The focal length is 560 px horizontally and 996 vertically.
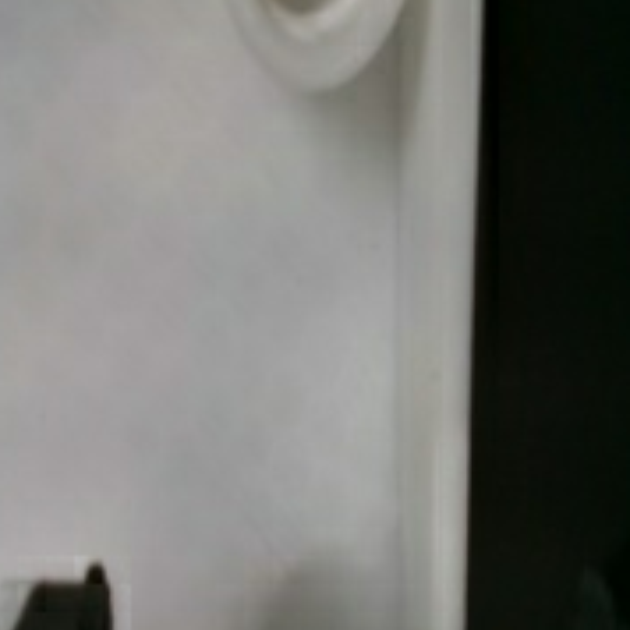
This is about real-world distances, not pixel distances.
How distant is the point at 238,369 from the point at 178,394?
13mm

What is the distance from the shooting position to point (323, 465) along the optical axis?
0.414ft

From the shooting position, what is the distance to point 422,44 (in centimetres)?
10.0

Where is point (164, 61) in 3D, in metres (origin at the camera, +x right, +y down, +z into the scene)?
(-0.029, -0.027, 0.107)

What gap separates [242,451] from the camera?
0.123m

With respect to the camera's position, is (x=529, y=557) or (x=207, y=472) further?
(x=529, y=557)

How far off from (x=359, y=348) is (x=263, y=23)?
0.047 m

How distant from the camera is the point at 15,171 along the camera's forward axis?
0.107m

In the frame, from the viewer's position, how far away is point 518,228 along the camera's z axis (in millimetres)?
127

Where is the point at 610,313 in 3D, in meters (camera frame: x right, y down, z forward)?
(0.070, 0.000, 0.134)

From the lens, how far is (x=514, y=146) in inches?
4.86

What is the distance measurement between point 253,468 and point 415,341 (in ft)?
0.130

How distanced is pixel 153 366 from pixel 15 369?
1.08 inches

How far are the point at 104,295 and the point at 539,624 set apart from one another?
120mm

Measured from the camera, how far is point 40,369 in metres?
0.114

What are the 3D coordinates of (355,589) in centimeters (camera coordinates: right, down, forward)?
(1.0, 3.7, 13.2)

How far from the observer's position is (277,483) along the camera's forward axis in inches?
4.94

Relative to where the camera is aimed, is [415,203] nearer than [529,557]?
Yes

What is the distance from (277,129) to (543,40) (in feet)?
0.189

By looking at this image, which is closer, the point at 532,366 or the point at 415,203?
the point at 415,203

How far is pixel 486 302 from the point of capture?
5.11 inches
